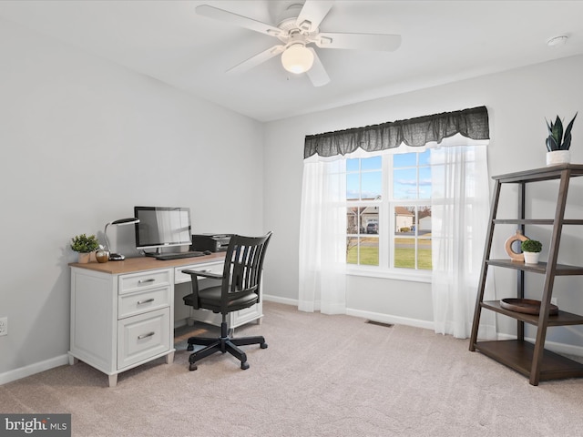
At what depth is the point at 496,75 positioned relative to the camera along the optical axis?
2930mm

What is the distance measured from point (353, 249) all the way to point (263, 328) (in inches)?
56.4

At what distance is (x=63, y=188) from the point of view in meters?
2.44

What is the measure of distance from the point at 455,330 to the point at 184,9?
3.50 meters

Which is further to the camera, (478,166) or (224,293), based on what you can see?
(478,166)

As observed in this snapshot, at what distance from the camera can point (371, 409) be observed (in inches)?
74.0

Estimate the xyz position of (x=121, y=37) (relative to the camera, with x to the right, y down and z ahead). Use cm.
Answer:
(-130, -138, 239)

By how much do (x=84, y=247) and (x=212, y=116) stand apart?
2.05m

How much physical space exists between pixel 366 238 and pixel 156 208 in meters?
2.33

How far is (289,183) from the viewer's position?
13.9 feet

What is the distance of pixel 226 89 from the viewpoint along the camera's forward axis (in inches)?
132

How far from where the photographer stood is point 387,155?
11.8 ft

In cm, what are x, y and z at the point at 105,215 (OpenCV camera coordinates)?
(-161, -3, 271)

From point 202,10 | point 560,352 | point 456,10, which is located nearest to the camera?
point 202,10

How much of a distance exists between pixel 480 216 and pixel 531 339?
3.81 ft

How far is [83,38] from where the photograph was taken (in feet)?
7.89

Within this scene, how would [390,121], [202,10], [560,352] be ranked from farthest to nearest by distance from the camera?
[390,121] → [560,352] → [202,10]

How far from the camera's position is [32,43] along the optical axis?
2.29 m

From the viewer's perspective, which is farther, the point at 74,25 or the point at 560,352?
the point at 560,352

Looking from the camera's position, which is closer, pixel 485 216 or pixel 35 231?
pixel 35 231

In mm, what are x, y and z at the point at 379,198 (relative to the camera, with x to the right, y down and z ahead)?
(1033, -230, 3682)

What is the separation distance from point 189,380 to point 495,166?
3189 millimetres

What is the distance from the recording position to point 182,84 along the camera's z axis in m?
3.21
